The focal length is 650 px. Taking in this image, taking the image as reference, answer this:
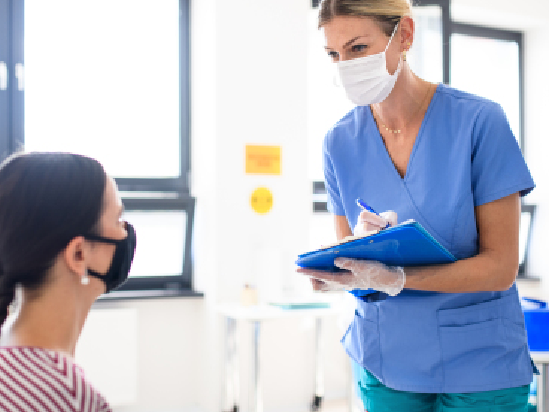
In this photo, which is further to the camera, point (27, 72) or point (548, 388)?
point (27, 72)

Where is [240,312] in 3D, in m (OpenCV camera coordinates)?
(-0.18, 0.59, 3.55)

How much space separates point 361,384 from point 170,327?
111 inches

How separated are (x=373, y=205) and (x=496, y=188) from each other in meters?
0.28

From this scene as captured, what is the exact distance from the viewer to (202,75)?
420cm

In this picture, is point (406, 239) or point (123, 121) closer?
point (406, 239)

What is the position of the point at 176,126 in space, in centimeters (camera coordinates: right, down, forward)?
(-65, -53, 433)

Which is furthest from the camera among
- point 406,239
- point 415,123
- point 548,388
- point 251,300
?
point 251,300

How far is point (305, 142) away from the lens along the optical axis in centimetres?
431

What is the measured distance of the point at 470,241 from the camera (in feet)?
4.46

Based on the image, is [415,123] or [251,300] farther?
[251,300]

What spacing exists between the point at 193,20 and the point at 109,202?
3.48m

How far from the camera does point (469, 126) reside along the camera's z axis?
4.46 feet

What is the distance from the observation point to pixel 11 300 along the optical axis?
101 cm

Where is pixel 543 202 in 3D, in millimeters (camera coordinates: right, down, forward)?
(2214, -29, 5404)

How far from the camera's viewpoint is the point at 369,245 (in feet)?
4.15

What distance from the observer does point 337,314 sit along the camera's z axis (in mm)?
3844

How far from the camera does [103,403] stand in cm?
90

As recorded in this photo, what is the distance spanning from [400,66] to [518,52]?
4625mm

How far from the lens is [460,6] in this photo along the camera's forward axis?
4.98 metres

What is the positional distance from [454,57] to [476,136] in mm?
4179

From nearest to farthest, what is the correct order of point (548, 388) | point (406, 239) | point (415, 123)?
point (406, 239) < point (415, 123) < point (548, 388)

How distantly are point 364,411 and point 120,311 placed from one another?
264 centimetres
